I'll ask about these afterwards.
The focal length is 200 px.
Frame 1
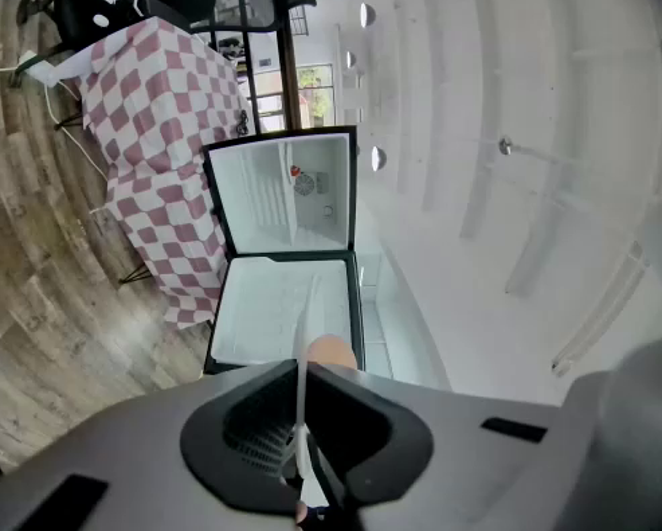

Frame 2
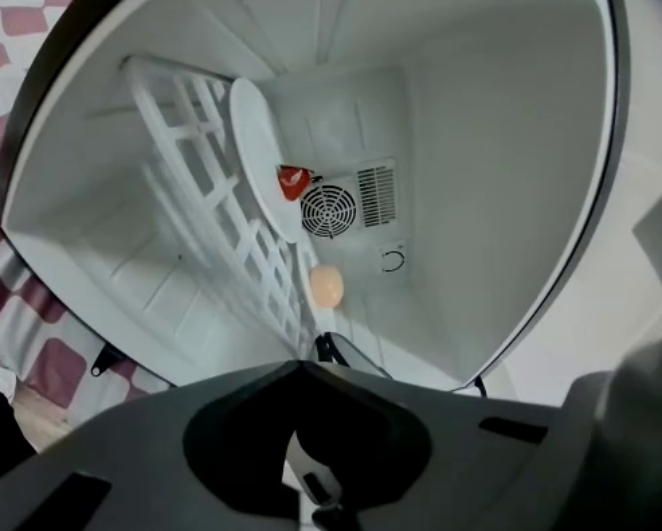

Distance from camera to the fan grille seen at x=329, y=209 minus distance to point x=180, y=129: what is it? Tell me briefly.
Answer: Estimated 20.3cm.
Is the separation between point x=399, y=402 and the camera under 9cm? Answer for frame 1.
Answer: Yep
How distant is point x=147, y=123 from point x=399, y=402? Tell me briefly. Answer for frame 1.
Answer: Approximately 71.9cm.
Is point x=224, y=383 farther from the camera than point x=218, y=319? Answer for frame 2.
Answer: Nope
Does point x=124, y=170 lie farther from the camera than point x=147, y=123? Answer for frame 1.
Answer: Yep
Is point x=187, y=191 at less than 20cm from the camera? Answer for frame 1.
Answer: Nope
